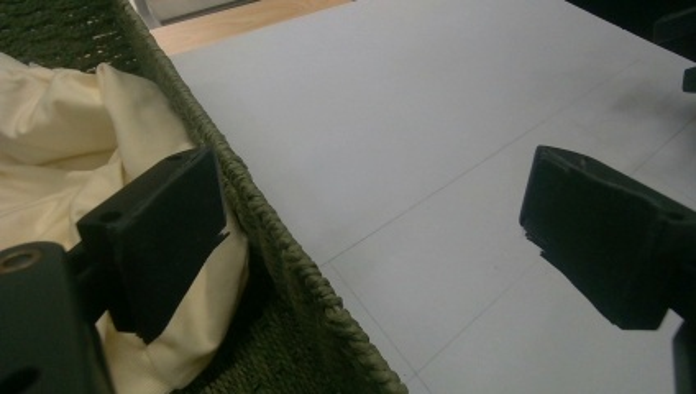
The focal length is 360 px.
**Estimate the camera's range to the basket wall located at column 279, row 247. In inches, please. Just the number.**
5.1

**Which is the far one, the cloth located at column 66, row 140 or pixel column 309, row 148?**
pixel column 309, row 148

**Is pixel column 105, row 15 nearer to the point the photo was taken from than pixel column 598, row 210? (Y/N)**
N

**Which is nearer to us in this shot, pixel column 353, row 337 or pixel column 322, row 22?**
pixel column 353, row 337

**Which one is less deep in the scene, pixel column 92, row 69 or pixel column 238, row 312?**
pixel column 238, row 312

